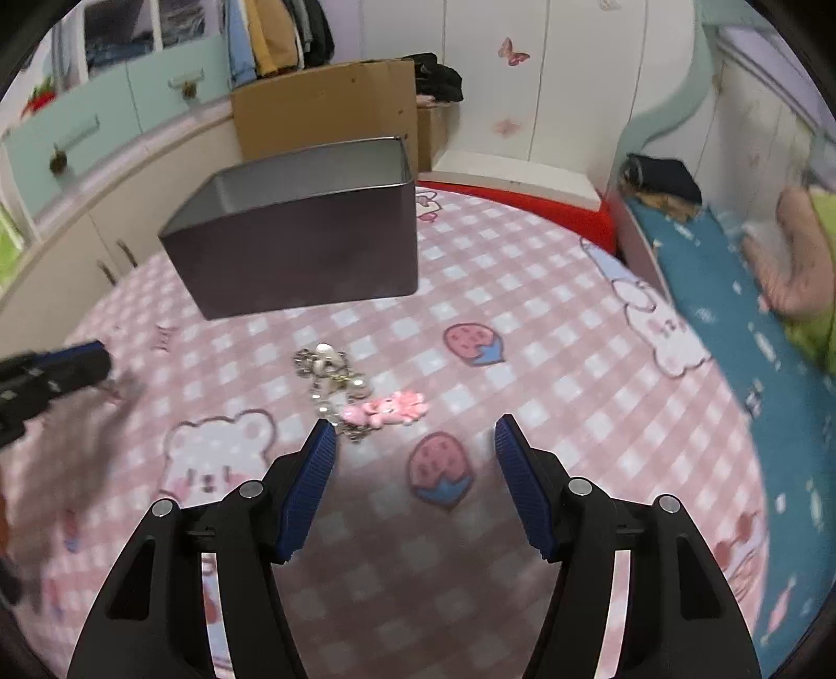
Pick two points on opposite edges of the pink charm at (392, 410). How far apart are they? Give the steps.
Physical size: about 2.5 cm
Edge pixels: (367, 420), (423, 400)
Size in the image = sqrt((423 - 367)^2 + (420 - 400)^2) = 59 px
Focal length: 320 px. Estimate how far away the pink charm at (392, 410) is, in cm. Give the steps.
Distance from the camera = focal length * physical size / size in the image = 320 * 2.5 / 59 = 13.6 cm
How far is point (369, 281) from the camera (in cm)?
17.4
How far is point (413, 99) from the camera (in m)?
0.77
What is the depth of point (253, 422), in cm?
13.6
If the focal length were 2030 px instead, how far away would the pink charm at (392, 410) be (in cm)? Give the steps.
Distance from the camera = focal length * physical size / size in the image = 2030 * 2.5 / 59 = 86.0 cm
